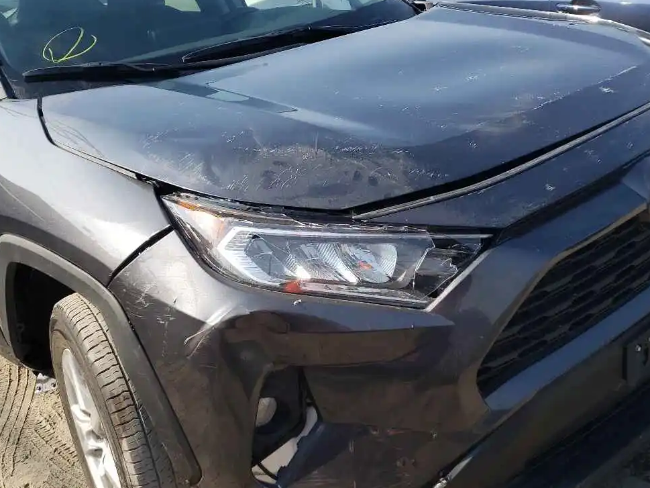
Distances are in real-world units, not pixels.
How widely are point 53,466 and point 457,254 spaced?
1.88m

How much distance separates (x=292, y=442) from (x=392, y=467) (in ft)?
0.67

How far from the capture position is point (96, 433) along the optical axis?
7.66ft

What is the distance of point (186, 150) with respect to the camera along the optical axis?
1.95 meters

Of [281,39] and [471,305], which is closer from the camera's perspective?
[471,305]

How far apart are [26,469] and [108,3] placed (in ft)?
5.28

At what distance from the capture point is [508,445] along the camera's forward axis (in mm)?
1769

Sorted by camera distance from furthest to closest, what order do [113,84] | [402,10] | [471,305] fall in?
[402,10]
[113,84]
[471,305]

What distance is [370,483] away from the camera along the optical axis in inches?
68.4

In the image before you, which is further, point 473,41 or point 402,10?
point 402,10

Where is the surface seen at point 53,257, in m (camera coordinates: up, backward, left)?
(-0.03, -2.09, 0.65)

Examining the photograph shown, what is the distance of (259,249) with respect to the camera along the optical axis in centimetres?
176

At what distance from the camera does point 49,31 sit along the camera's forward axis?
269 cm

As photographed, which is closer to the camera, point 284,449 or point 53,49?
point 284,449

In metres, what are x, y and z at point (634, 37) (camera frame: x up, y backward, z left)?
(0.61, -2.63, -0.91)

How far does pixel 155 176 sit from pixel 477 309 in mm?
746

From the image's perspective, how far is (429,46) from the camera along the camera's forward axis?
2549 mm

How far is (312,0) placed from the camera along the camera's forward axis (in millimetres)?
3159

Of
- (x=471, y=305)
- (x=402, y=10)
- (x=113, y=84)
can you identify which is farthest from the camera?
(x=402, y=10)

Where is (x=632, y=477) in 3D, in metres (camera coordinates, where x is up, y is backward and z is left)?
(-0.67, -2.55, -0.88)

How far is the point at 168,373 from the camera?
183 cm

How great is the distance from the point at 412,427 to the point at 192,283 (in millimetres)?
521

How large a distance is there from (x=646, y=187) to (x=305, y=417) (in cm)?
89
